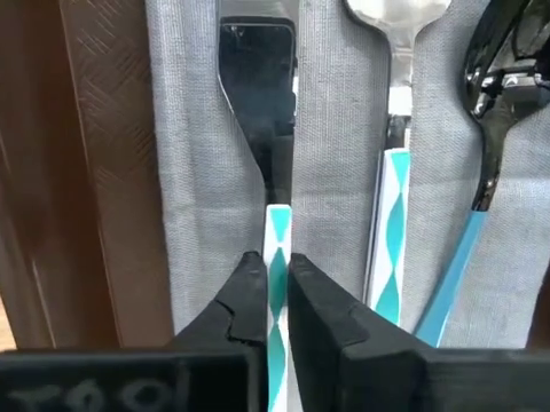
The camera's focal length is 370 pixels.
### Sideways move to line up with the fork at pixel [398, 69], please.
right: 2.8 cm

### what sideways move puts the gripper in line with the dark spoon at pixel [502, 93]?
right: 5.7 cm

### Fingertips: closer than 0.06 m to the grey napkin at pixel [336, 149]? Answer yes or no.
yes

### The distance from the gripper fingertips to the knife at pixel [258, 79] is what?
5.5 cm

